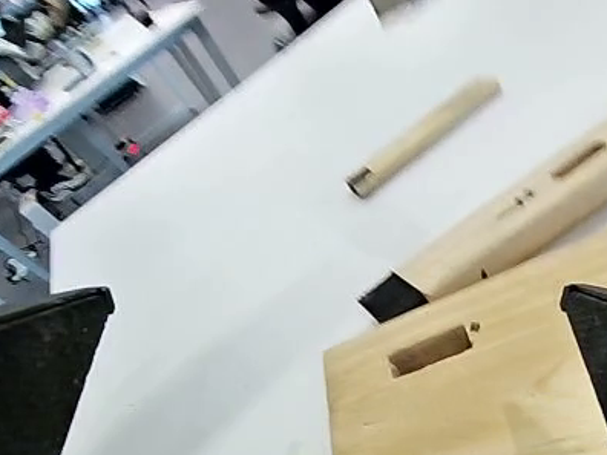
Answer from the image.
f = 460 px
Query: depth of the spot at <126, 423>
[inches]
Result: 12.0
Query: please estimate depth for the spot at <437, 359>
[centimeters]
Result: 20.1
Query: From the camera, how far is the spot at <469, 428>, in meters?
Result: 0.158
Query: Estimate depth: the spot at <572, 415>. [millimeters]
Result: 143
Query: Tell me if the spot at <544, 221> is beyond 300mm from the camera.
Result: No.
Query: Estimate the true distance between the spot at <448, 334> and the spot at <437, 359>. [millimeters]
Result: 13
